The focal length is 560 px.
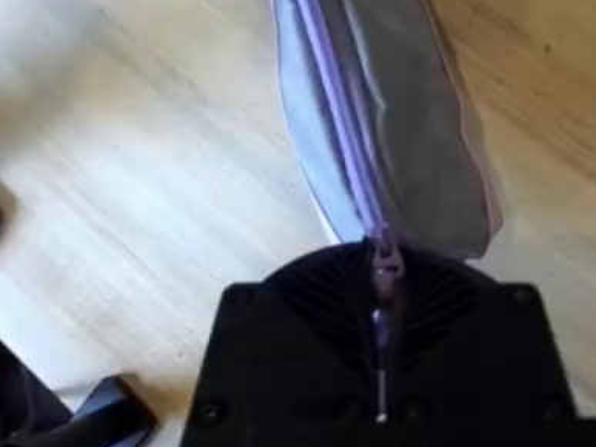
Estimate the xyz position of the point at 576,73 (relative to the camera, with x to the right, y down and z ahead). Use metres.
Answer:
(0.149, -0.081, 0.285)

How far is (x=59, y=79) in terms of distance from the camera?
1.326ft

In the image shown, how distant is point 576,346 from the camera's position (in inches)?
11.19

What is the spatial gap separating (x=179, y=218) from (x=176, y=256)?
0.080 feet

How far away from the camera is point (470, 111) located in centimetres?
30.5

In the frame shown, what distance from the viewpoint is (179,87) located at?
1.218 ft

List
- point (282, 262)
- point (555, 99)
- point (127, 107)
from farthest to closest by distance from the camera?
1. point (127, 107)
2. point (282, 262)
3. point (555, 99)

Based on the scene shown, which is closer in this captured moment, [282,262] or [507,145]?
[507,145]

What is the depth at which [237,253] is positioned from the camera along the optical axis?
14.00 inches

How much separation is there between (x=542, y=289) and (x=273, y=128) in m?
0.18

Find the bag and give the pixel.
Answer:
(378, 117)

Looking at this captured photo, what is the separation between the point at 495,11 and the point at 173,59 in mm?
202

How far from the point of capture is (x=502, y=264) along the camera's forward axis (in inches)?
11.73

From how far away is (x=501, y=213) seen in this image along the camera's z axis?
299mm

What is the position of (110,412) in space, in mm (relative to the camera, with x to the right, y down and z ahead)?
(-114, 116, 367)

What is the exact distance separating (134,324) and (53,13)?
0.717ft

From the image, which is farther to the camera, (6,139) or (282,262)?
(6,139)

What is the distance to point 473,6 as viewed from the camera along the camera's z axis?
305mm
